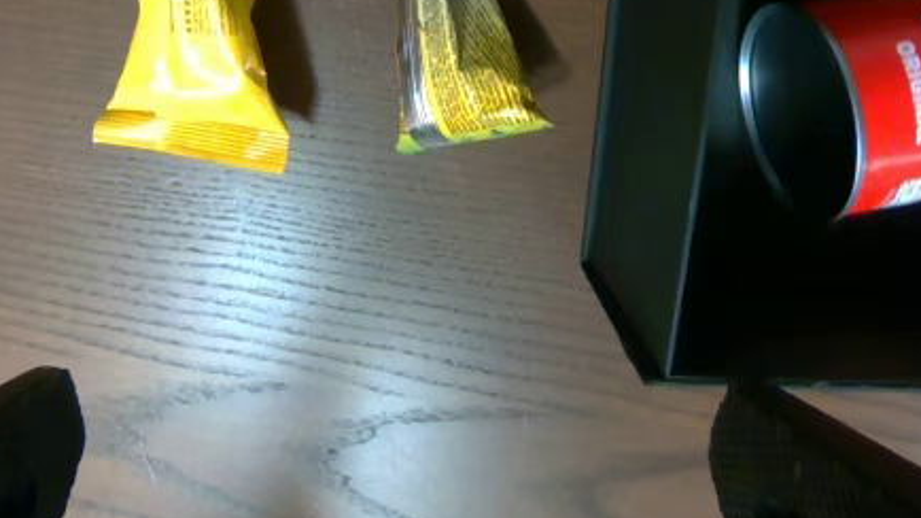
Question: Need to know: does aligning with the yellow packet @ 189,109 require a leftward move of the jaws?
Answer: yes

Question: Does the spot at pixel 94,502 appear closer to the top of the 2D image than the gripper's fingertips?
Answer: no

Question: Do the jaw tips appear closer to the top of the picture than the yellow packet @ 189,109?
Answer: no

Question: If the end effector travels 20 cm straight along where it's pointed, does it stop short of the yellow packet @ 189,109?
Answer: no

